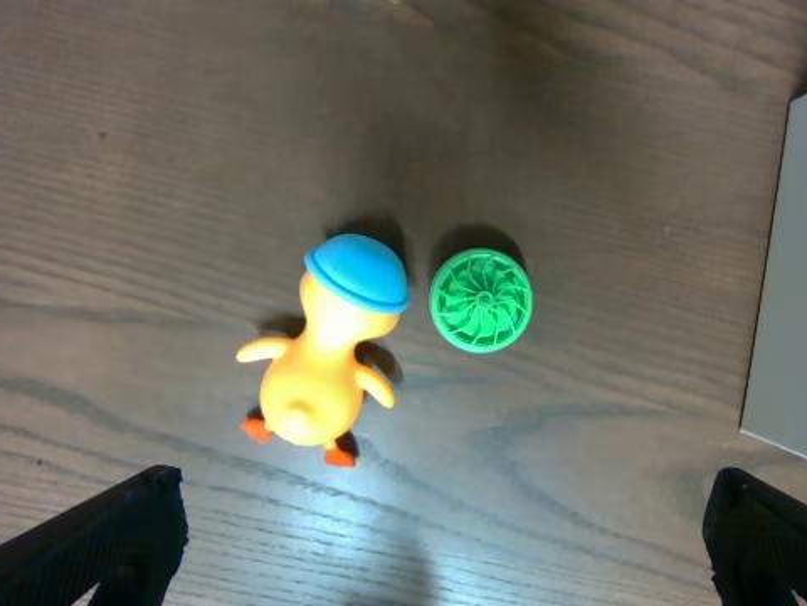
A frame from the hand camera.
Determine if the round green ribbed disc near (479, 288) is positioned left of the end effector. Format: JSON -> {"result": false}
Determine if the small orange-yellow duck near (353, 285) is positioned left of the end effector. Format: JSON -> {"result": true}
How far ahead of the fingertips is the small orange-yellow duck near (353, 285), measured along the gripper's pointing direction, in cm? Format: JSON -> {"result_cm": 15.5}
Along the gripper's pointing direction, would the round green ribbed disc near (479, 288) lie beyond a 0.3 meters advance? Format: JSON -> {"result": false}
